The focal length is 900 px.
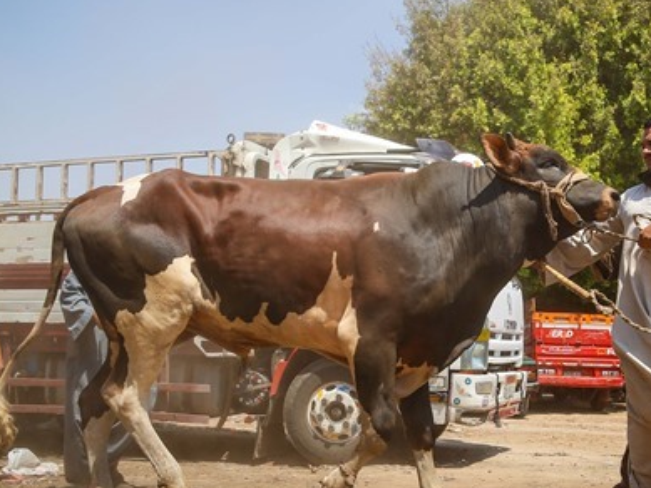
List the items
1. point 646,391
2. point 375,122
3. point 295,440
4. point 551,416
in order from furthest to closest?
point 375,122 > point 551,416 > point 295,440 > point 646,391

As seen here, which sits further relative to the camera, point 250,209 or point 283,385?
point 283,385

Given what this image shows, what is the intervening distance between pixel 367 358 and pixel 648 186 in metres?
1.98

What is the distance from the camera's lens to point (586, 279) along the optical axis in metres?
17.0

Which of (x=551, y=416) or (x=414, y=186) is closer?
(x=414, y=186)

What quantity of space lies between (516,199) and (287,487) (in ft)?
9.52

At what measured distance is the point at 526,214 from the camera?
205 inches

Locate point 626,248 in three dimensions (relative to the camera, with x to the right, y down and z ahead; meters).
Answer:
(1.77, 0.02, 5.18)

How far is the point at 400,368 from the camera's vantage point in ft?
16.8

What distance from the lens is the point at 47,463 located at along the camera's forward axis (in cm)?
776

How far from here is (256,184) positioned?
5363mm

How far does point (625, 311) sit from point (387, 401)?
4.94 ft

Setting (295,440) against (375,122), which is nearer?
(295,440)

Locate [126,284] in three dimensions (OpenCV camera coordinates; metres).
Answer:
(-1.13, 0.23, 5.22)

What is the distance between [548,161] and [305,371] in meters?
3.40

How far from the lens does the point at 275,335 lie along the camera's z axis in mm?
5209

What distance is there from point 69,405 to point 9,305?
9.24ft

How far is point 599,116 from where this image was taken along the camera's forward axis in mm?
17257

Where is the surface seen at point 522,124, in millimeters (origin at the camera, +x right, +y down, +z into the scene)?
(3836, -2326, 17258)

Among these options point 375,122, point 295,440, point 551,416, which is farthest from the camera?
point 375,122

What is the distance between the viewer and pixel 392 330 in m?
4.89

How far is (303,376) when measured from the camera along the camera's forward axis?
7.80 m

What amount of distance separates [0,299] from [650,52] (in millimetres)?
13677
